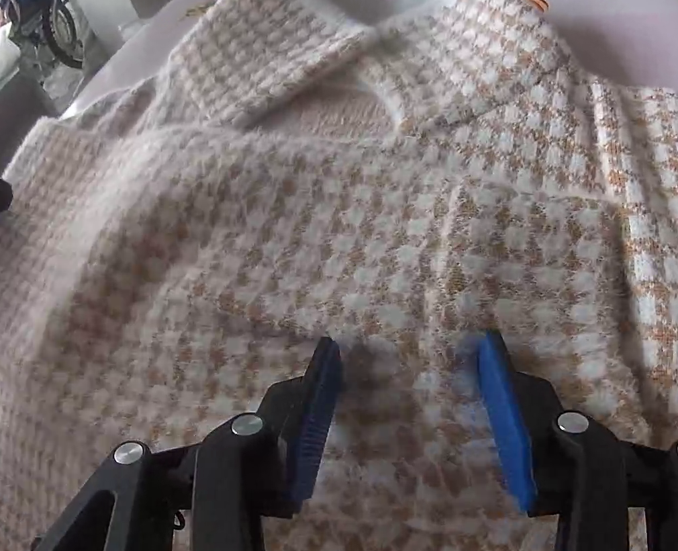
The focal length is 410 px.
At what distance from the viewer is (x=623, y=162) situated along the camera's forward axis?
126 mm

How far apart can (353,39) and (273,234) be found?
0.421 feet

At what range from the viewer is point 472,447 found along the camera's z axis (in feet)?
0.349

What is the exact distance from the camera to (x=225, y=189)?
0.170 m

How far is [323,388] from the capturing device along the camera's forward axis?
0.333 feet

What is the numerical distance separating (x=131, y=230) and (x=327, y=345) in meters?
0.111

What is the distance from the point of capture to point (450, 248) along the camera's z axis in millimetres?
127

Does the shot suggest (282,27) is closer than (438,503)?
No

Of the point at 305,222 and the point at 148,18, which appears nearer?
the point at 305,222

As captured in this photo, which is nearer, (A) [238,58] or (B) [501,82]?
(B) [501,82]

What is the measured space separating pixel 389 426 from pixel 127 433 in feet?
0.329

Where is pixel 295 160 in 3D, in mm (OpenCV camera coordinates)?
(-19, -48, 169)

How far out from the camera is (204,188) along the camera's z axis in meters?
0.173

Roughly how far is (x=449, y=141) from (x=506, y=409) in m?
0.123

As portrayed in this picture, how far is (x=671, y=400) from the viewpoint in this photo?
0.089 m

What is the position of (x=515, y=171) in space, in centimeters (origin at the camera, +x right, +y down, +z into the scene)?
(6.8, -4.0, 14.7)

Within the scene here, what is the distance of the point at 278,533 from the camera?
113 mm

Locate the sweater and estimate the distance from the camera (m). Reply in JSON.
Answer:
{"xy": [411, 204], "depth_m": 0.142}
